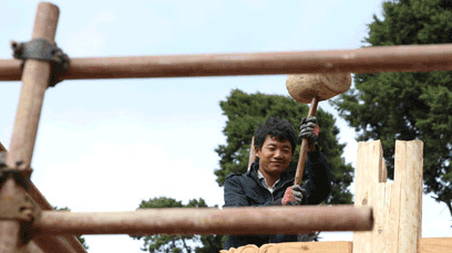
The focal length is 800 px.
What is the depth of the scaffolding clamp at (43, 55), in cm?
180.2
